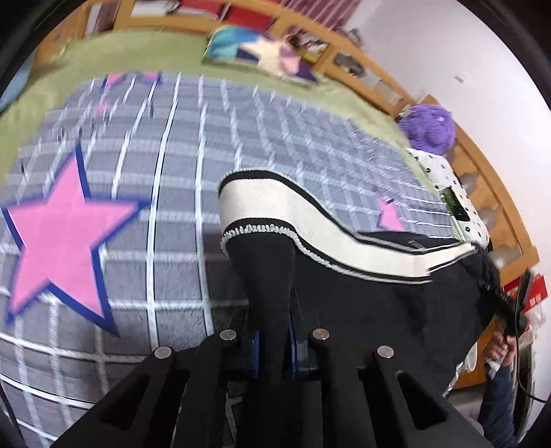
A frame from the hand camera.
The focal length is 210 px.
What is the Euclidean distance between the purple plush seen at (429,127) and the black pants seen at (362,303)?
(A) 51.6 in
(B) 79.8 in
A
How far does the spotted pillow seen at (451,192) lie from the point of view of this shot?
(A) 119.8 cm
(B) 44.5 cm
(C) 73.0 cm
C
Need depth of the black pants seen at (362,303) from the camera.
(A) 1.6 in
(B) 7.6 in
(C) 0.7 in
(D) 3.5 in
B
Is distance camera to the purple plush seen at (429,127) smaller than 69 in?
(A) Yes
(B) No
A
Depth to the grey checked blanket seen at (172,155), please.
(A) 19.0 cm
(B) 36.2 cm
A
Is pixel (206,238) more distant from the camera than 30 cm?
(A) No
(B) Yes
A
